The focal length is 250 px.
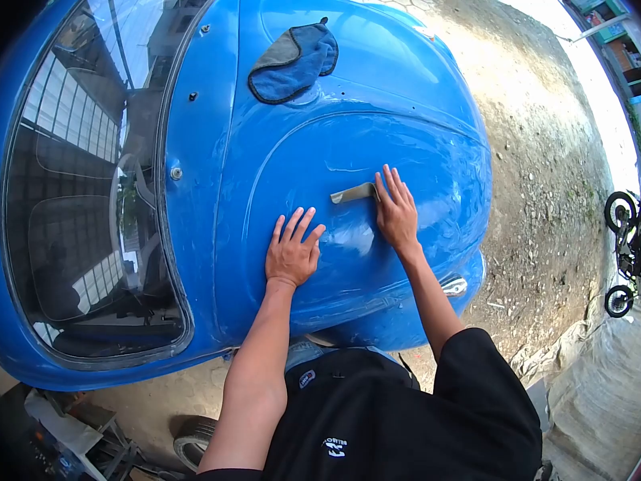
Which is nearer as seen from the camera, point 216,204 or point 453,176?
point 216,204

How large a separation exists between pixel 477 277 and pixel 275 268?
0.784 metres

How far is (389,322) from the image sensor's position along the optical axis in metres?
0.718

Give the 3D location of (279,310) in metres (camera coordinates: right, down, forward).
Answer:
(-0.067, 0.112, 0.382)

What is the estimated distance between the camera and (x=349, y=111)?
472 mm

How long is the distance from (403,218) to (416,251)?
0.072 meters

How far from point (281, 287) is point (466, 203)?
557mm

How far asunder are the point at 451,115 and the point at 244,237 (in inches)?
24.98

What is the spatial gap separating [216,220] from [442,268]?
0.585 meters

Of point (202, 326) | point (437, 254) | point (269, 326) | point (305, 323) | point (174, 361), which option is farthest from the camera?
point (437, 254)

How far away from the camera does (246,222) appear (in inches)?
18.02

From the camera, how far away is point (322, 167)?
47.6 centimetres

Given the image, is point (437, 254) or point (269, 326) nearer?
point (269, 326)

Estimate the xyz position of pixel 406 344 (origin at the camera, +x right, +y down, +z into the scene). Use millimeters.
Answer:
(300, 365, 772)

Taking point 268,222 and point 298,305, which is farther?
point 298,305

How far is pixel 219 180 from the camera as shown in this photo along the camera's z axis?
0.433m

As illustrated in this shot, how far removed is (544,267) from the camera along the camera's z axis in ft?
4.881

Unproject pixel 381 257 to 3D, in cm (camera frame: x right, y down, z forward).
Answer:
(14.0, 3.8, 54.9)

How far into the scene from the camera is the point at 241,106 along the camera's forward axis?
422 mm

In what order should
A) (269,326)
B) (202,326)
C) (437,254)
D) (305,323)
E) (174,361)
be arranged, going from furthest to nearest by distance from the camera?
1. (437,254)
2. (305,323)
3. (202,326)
4. (174,361)
5. (269,326)

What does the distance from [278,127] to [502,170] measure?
1817mm

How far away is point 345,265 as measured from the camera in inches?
20.76

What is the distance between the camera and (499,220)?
147.6 centimetres
